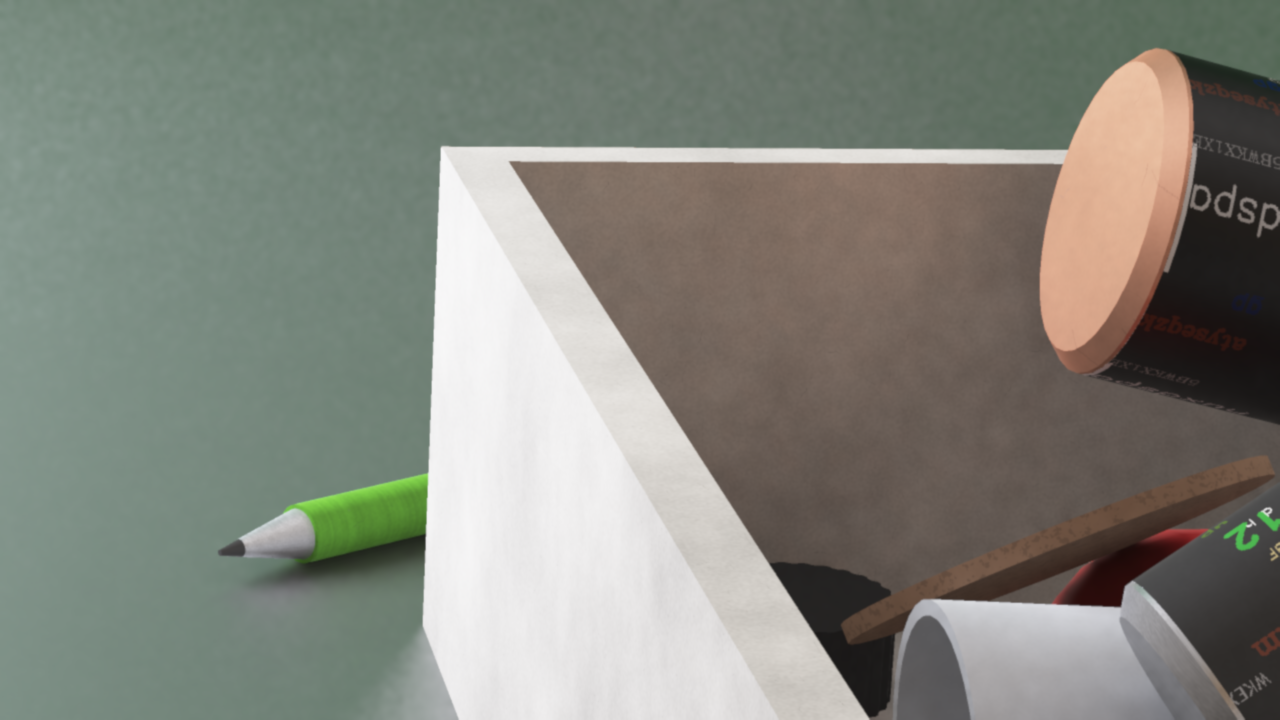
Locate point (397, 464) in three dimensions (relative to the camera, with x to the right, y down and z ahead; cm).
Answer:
(-6.6, 2.9, 107.2)

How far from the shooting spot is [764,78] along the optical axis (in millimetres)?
1565

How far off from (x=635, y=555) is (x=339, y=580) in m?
0.30

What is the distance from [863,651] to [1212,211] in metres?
0.14

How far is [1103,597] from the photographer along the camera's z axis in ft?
2.64

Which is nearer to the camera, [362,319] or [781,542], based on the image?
[781,542]

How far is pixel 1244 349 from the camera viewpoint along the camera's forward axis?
33.22 inches

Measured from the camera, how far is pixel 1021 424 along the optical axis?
3.127 ft

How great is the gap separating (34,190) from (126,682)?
456 mm

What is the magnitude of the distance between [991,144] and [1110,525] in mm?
753

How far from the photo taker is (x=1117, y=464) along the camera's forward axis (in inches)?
37.84

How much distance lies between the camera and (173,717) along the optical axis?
88.9cm

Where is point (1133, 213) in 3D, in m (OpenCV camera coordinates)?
(0.106, -0.032, 0.843)

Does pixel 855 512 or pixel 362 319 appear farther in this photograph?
pixel 362 319

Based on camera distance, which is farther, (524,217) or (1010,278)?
(1010,278)

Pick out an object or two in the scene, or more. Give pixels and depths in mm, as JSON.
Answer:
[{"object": "marker", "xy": [340, 523], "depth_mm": 990}]

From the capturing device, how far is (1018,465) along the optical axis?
95.6cm

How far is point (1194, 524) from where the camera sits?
97.0 cm
